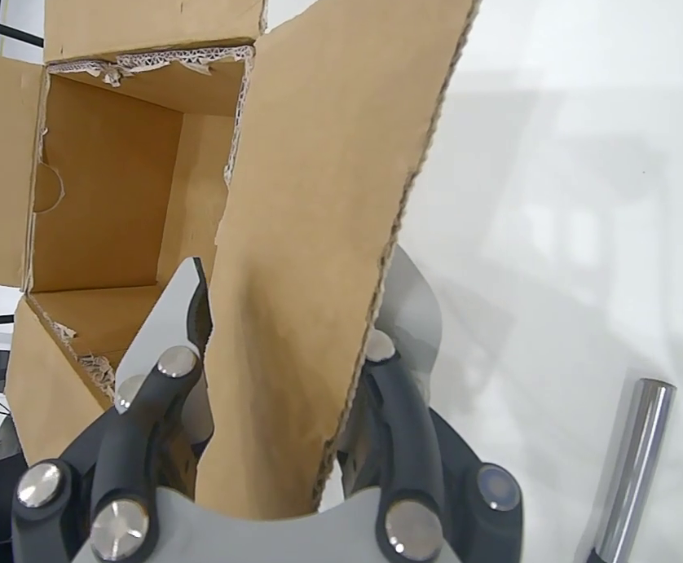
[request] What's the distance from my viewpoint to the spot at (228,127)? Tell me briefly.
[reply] 0.384 meters from the camera.
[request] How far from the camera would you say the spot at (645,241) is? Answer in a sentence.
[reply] I'd say 0.219 meters.
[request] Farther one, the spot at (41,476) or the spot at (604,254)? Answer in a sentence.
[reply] The more distant is the spot at (604,254).
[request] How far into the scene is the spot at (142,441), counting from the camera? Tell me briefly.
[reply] Somewhere near 0.069 meters.
